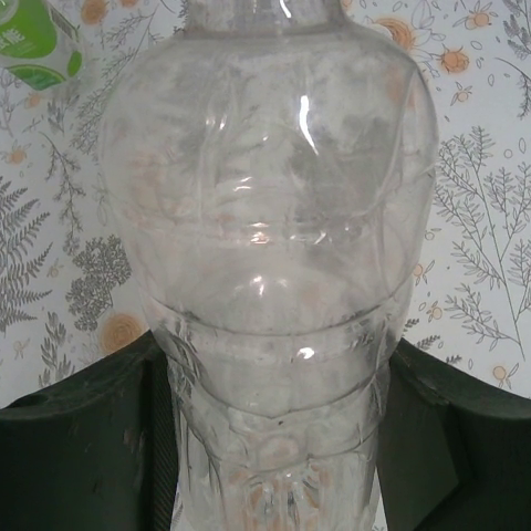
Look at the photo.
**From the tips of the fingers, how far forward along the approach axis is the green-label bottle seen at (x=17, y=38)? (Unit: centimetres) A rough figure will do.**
26 centimetres

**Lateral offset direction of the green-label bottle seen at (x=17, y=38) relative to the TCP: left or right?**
left

